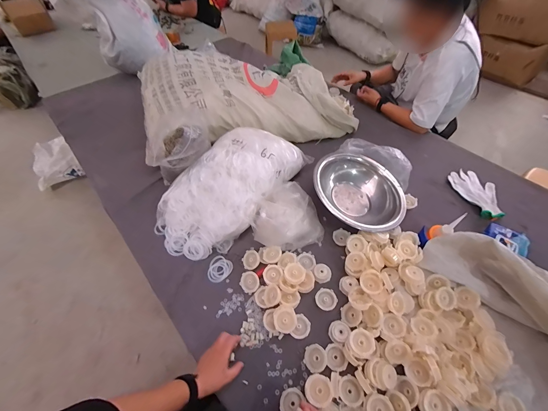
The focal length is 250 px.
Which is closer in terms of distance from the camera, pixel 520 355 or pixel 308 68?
pixel 520 355

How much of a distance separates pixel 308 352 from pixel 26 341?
5.329 ft

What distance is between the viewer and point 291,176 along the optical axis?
0.897 metres

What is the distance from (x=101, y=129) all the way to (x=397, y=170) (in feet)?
3.977

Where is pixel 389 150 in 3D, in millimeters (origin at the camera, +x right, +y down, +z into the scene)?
(403, -193, 877)

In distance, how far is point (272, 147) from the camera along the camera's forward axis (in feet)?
2.698

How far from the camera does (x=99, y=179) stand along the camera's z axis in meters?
0.969

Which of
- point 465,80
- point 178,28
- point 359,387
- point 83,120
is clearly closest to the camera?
point 359,387

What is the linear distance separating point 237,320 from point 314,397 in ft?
0.788

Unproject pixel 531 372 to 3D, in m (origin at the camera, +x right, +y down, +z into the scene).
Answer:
(0.628, 0.408, 0.613)

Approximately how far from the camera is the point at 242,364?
22.38 inches

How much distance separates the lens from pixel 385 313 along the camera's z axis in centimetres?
63.2

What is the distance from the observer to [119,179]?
95.4 cm

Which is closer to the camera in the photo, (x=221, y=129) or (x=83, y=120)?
(x=221, y=129)

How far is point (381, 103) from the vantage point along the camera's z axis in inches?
45.79

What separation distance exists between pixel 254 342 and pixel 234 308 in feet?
0.332

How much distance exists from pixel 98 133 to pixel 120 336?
1.049 m

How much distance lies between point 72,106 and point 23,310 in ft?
3.933

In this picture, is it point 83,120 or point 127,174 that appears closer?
point 127,174

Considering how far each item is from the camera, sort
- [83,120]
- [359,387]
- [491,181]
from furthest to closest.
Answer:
[83,120] → [491,181] → [359,387]

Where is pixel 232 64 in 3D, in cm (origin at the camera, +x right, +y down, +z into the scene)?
(-17.9, -60.4, 108.0)

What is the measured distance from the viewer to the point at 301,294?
0.670 m

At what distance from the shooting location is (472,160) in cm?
96.9
